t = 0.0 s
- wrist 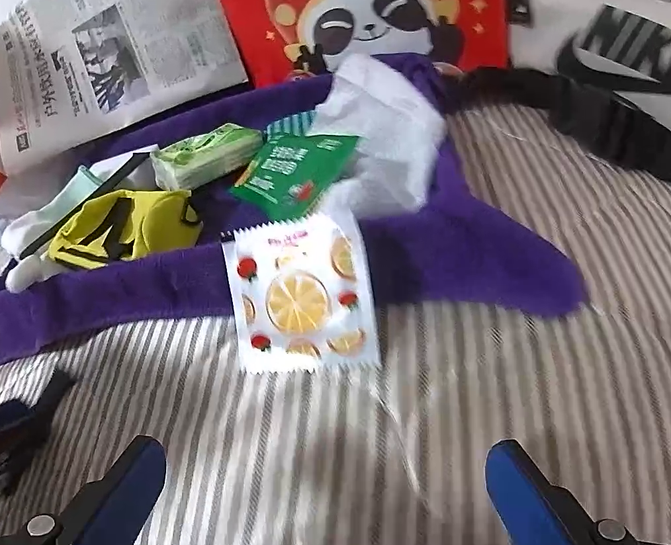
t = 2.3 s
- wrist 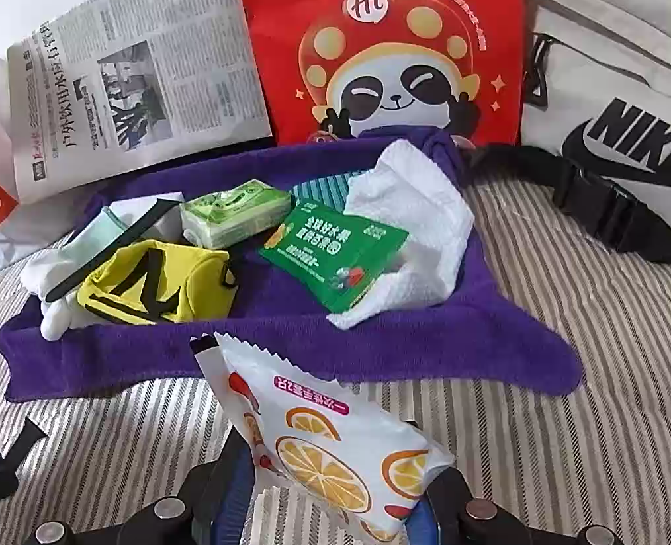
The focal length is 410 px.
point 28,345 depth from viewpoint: 0.225 metres
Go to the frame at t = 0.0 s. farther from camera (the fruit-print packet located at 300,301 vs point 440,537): the fruit-print packet located at 300,301
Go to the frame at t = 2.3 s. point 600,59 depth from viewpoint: 0.240 metres
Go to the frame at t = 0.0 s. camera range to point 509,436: 0.127 metres
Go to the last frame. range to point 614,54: 0.230 metres
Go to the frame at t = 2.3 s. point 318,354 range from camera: 0.202 metres
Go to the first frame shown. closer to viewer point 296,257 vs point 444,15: point 296,257
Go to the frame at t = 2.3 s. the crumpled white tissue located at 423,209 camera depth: 0.228 metres
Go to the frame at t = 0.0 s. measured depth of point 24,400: 0.201 metres
